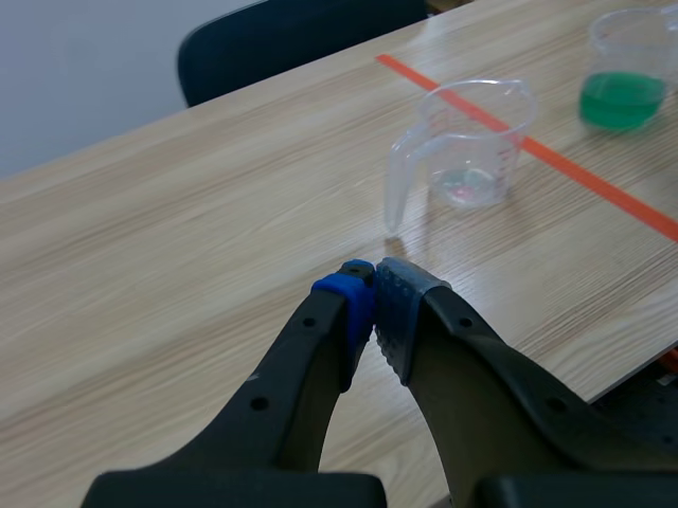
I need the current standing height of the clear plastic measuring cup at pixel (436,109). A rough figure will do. 9 cm.
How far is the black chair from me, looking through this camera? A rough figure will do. 65 cm.
